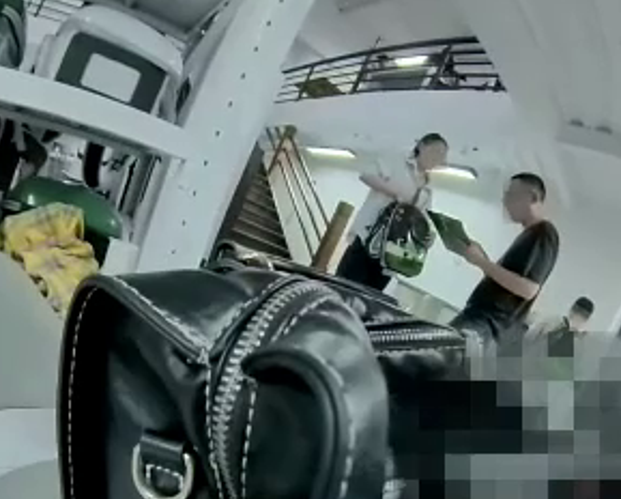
Query: camera to the spot at (284, 239) distance pls
[A] 463.9 cm [B] 104.0 cm [C] 219.6 cm [D] 979.8 cm
Result: A
Query: How far away does the spot at (160, 140) sit from the point where this was shot?
[A] 35.0 cm [B] 56.4 cm
Result: B
Query: Pick the farther one: the spot at (39, 315) or the spot at (220, 405).
[A] the spot at (39, 315) [B] the spot at (220, 405)
Result: A
Query: What's the z-distance of the spot at (338, 127) from the camera?
[A] 545.3 cm [B] 335.8 cm
Result: A
Query: Distance from camera: which is greater, the spot at (26, 168) or the spot at (35, 394)?
[A] the spot at (35, 394) [B] the spot at (26, 168)
Result: B
Query: What is the true 3D distance from the spot at (220, 405) to the spot at (160, 140)?
[A] 91.4 cm [B] 58.9 cm [C] 37.9 cm
Result: B
